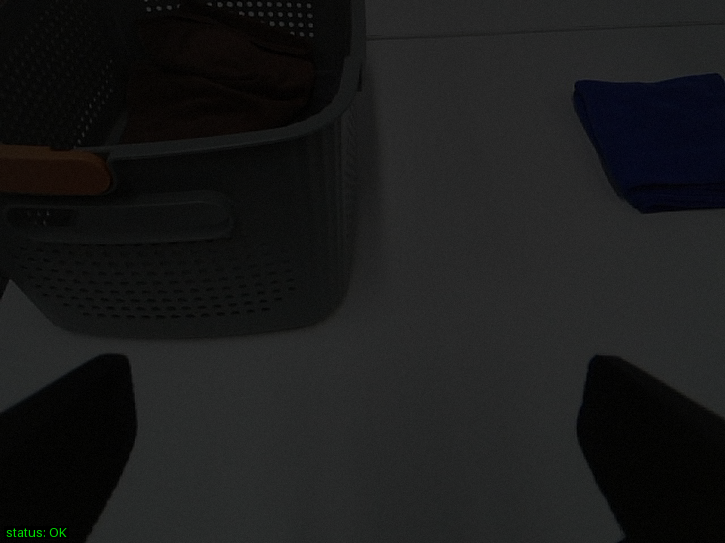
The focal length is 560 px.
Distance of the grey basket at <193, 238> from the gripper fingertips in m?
roughly 0.206 m
